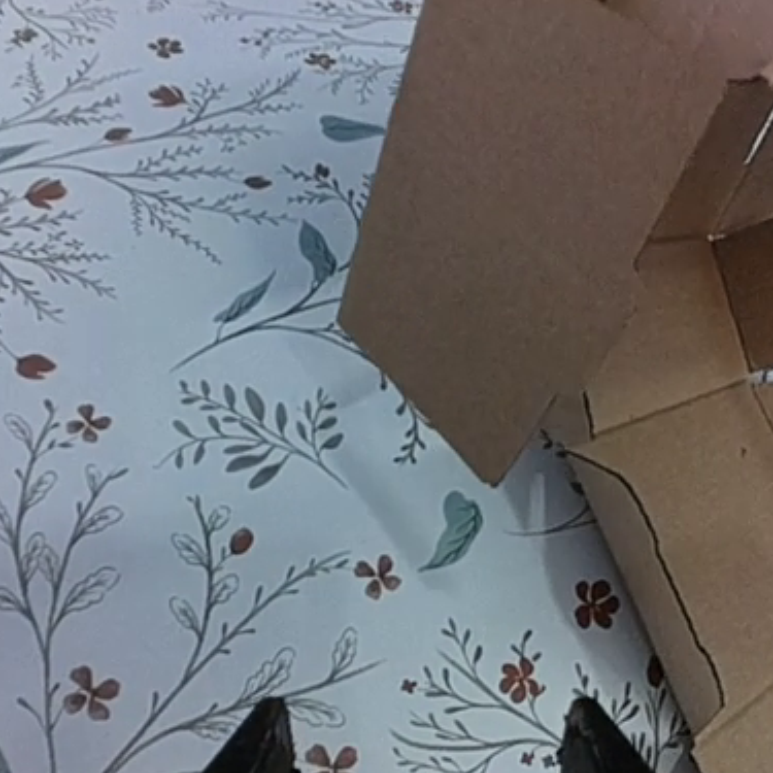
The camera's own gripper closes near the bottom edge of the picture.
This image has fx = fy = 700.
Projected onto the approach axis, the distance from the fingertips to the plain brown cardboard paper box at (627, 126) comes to 2.1in.
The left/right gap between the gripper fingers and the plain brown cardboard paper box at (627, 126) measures 1.3in right.
